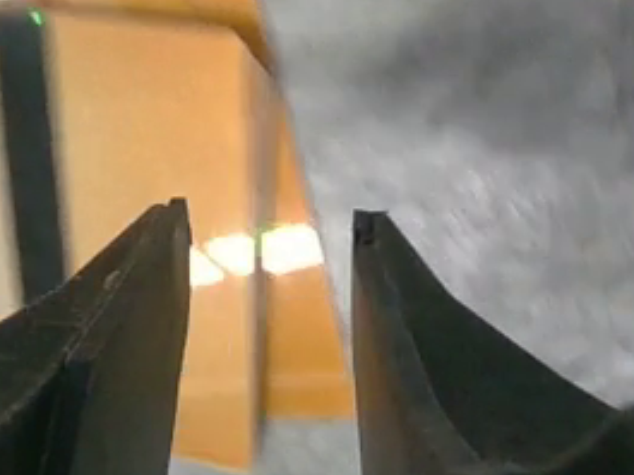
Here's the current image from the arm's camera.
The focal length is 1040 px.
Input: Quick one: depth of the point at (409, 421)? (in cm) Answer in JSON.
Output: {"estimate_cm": 7.7}
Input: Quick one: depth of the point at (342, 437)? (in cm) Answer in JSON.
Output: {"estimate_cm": 20.4}
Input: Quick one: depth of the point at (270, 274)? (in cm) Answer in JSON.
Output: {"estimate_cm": 19.0}
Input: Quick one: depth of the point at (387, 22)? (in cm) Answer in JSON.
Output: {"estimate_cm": 16.2}
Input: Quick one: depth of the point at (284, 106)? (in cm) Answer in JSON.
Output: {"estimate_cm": 17.4}
